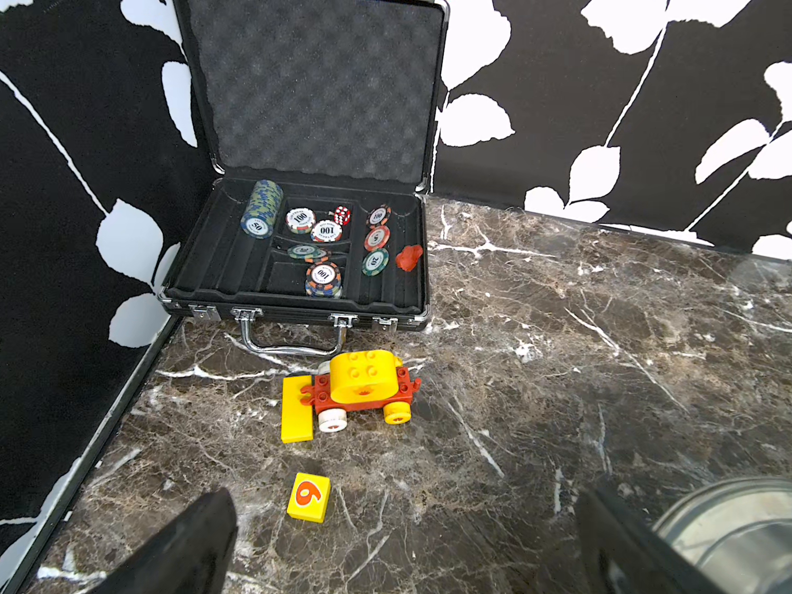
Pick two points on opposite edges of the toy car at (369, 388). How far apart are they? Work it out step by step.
Real span ≈ 13.7 cm
Opposite edges: (283, 399), (421, 382)
Span in the image = sqrt((421 - 283)^2 + (399 - 382)^2) = 139 px
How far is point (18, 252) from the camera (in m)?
0.27
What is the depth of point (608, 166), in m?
0.54
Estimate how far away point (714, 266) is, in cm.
54.8
